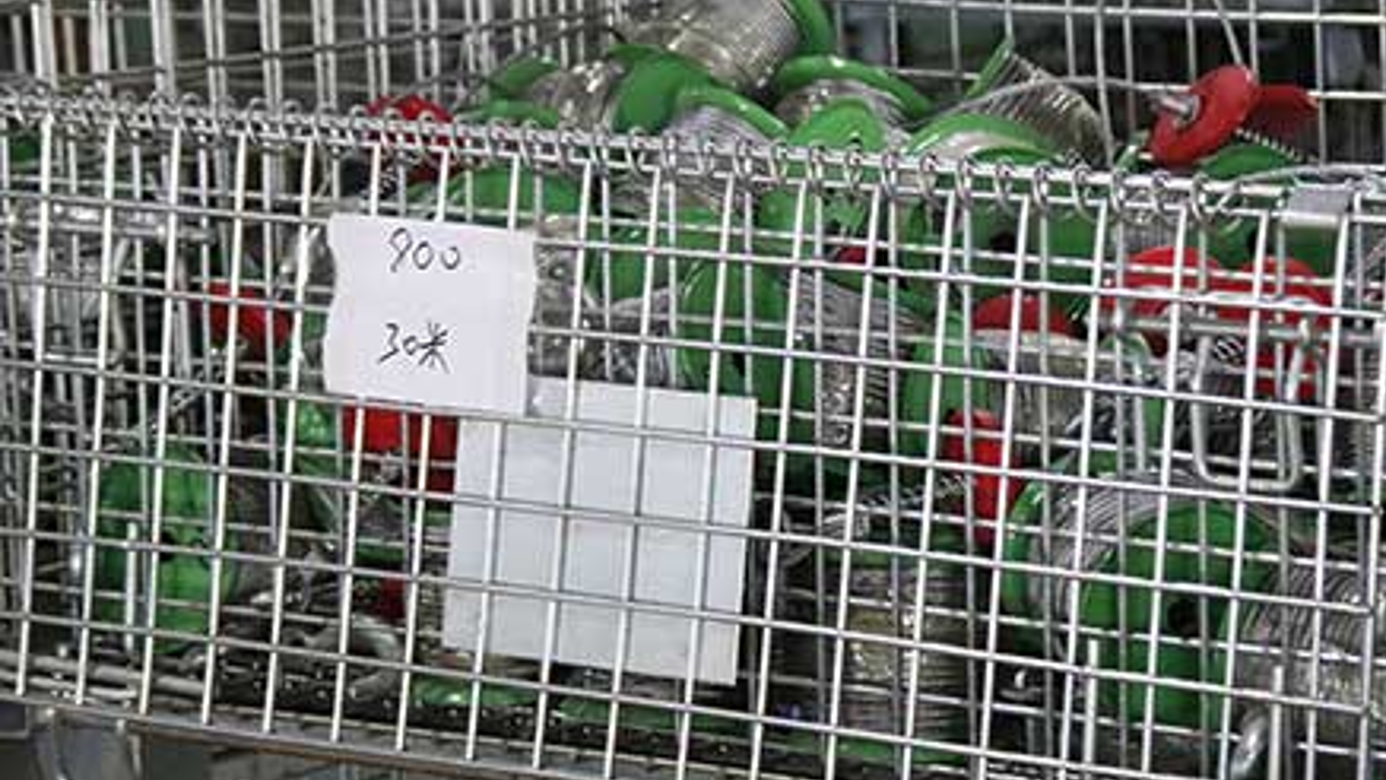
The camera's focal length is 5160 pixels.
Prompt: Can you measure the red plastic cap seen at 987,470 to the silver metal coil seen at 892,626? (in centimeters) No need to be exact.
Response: approximately 12 centimeters

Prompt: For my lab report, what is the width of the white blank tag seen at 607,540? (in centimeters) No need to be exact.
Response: approximately 13 centimeters

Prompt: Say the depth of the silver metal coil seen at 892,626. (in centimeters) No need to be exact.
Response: approximately 213 centimeters

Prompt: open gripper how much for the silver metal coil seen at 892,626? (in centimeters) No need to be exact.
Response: approximately 6 centimeters

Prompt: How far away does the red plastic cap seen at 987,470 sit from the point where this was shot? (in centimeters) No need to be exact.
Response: approximately 204 centimeters

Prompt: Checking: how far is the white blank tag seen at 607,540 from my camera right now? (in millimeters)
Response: approximately 2160 millimeters

